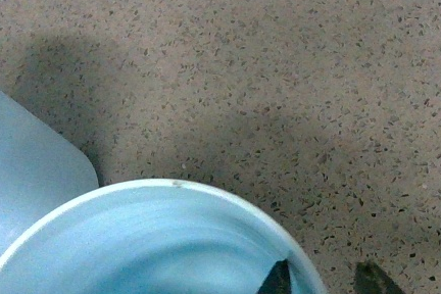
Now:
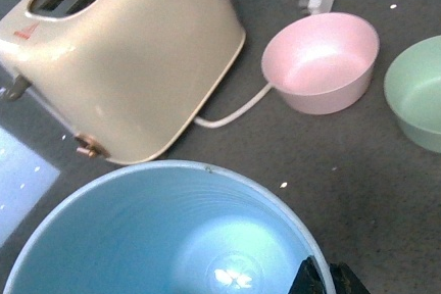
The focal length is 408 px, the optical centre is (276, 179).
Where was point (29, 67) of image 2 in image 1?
out of view
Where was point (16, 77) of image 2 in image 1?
out of view
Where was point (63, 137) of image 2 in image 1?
out of view
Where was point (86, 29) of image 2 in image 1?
out of view
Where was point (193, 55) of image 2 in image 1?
out of view
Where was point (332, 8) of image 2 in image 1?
out of view
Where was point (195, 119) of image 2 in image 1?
out of view
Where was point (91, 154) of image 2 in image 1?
out of view
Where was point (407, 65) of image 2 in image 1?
out of view
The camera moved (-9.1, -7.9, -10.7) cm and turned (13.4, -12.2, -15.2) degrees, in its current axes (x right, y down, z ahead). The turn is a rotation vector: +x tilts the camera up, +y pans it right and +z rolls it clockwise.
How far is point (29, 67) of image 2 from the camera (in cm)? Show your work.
In image 1: out of view, so can't triangulate
Depth ≈ 33.2 cm
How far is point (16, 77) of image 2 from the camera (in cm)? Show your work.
In image 1: out of view, so can't triangulate
Depth ≈ 34.5 cm
